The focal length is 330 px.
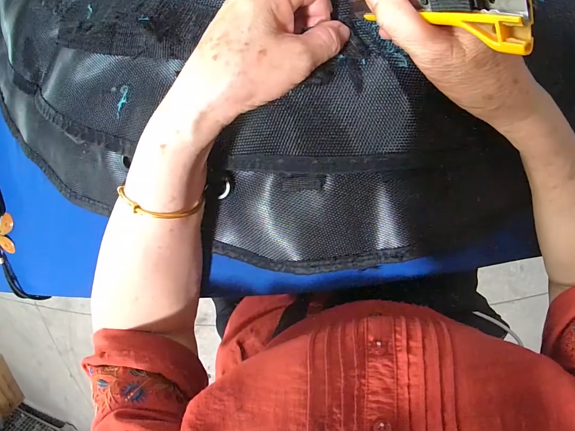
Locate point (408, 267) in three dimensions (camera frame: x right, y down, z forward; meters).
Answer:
(0.106, 0.047, 0.272)

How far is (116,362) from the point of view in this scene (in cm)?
21.6

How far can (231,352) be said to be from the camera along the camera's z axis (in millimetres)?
370

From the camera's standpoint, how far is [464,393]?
6.62 inches

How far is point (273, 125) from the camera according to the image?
247 mm

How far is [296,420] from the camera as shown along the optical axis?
0.565 ft

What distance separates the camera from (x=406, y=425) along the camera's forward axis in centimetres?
17.2

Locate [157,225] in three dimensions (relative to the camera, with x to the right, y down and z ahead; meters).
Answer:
(-0.091, 0.007, 0.215)

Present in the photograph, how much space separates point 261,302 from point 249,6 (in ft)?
1.084

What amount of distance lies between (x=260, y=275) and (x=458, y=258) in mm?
181

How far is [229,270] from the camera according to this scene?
11.72 inches

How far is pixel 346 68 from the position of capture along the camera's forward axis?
0.221 meters

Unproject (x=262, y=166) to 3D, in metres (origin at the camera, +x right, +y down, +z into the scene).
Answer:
(-0.020, -0.039, 0.260)

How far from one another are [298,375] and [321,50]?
0.210 meters

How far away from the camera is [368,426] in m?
0.175

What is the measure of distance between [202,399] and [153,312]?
8.5cm
